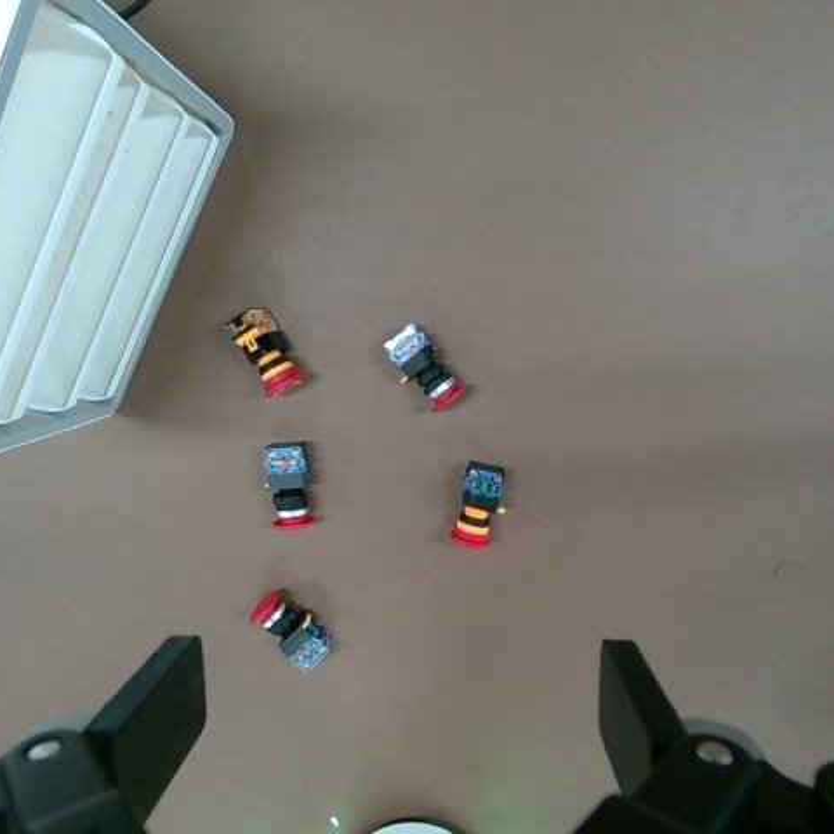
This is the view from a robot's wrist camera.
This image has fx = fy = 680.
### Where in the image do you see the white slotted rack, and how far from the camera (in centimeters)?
(47, 244), 41 centimetres

